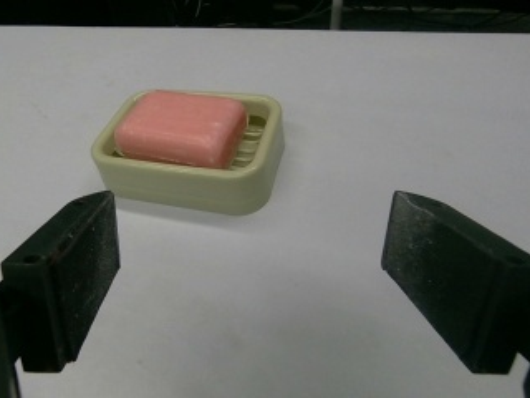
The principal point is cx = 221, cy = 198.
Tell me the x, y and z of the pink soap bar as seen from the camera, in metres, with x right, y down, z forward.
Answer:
[-0.025, -0.043, 0.224]
